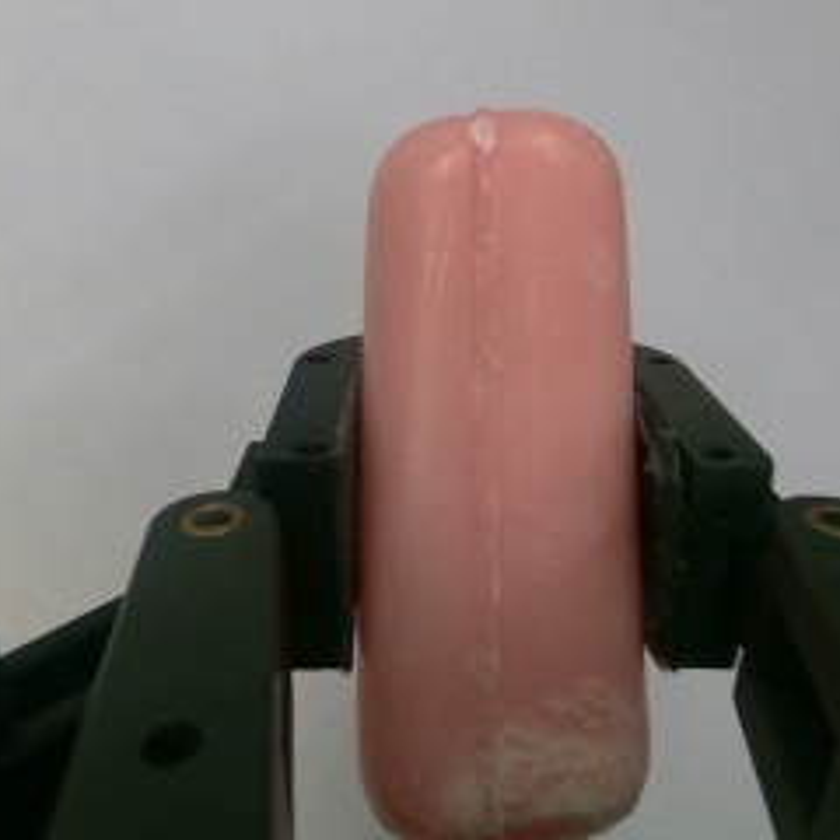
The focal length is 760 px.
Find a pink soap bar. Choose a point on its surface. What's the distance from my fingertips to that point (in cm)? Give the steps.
Where the fingertips would meet: at (467, 387), depth ~ 10.8 cm
Pink soap bar: at (498, 666), depth ~ 7.9 cm
Ahead = object depth - fingertip depth = 7.9 - 10.8 = -2.9 cm
Right of the fingertips ~ 0.2 cm
Down from the fingertips ~ 3.0 cm
Straight-line distance = sqrt(ahead**2 + right**2 + down**2) = sqrt((-2.9)**2 + 0.2**2 + 3.0**2) = 4.2 cm
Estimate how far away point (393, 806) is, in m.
0.081
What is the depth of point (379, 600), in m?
0.085
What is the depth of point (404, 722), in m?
0.081
